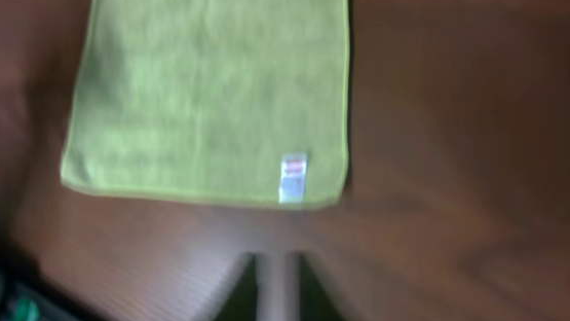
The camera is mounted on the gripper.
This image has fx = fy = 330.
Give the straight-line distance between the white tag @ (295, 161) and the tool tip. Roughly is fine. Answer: 8 inches
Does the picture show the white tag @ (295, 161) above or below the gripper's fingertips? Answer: above
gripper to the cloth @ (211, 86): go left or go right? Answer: left
